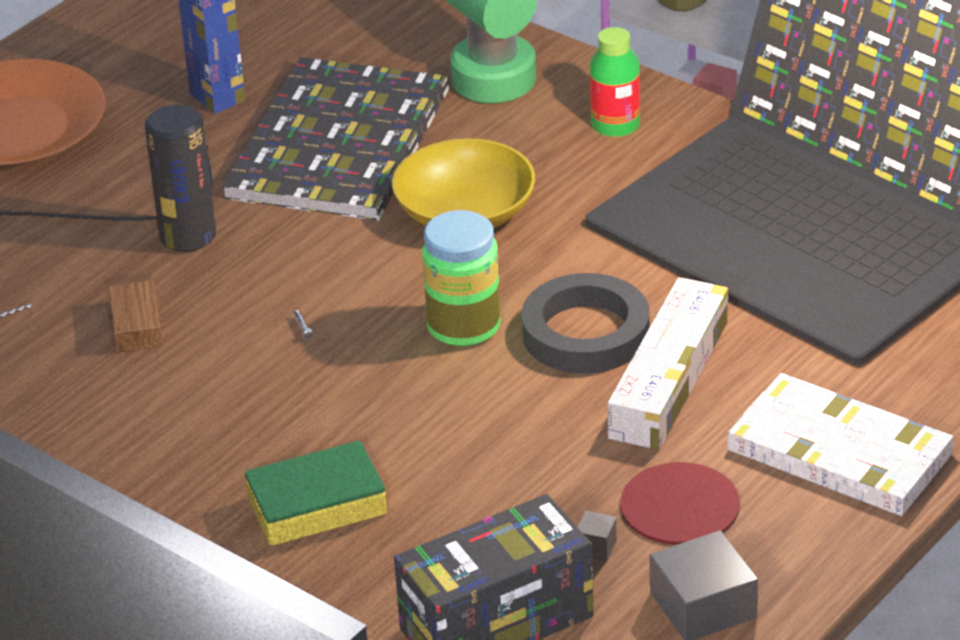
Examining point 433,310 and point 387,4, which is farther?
point 387,4

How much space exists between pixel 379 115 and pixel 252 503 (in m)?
0.563

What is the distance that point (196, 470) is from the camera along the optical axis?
2.530 m

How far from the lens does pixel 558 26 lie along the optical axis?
13.959 ft

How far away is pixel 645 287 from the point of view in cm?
270.3

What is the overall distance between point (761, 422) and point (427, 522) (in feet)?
0.968

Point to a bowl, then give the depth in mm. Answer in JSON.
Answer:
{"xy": [464, 180], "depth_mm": 2834}

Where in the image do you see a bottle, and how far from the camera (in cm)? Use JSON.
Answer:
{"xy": [614, 85], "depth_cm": 285.5}

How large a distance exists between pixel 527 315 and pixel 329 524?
0.980 feet

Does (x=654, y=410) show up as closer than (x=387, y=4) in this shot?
Yes

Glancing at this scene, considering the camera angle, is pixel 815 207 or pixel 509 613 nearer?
pixel 509 613

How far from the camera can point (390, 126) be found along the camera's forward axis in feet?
9.498

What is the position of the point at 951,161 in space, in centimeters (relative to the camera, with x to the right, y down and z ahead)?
(43.0, -14.4, 273.3)

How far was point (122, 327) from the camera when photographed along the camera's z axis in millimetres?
2650

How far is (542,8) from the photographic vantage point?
429.4 cm

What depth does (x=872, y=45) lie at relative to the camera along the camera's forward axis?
277.0 centimetres

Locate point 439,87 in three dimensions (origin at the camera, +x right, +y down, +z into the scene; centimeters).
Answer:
(-4.0, -22.8, 294.5)

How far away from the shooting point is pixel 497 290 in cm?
263.2

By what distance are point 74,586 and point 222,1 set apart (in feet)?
3.543
